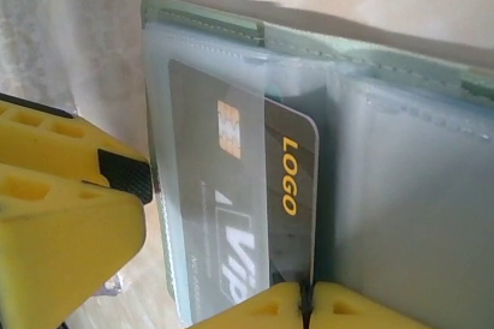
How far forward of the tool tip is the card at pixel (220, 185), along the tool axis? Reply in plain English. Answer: That'd be 0.027 metres.
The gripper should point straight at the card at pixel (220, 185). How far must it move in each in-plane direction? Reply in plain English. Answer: Approximately 0.021 metres left and 0.012 metres up.
